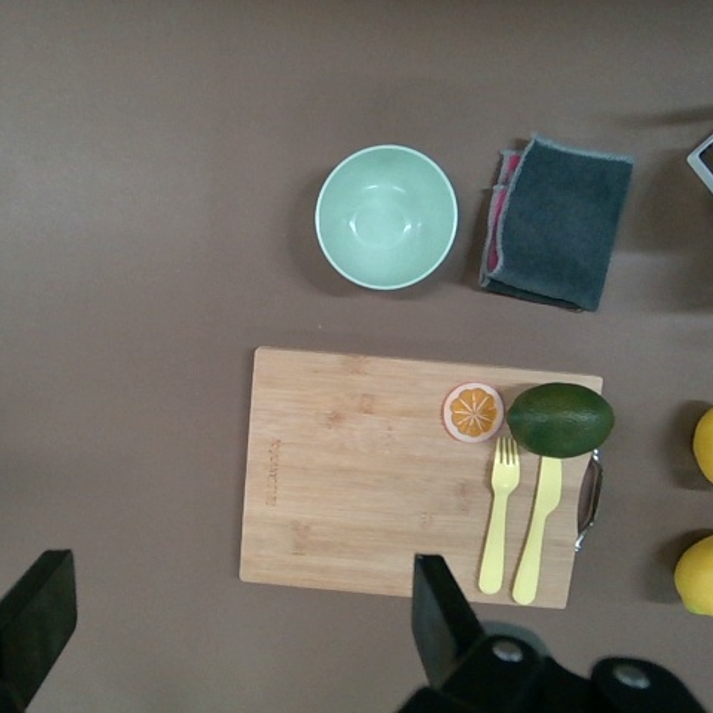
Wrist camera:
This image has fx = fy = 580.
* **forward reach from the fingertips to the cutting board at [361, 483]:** 0.39 meters
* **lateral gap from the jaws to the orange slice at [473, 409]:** 0.19 meters right
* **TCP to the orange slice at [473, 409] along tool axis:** 0.38 meters
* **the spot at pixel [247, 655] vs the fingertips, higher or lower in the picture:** lower
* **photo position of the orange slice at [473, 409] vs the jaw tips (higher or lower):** higher
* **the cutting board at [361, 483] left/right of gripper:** right
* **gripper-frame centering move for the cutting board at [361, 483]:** 0.09 meters right / 0.11 meters down
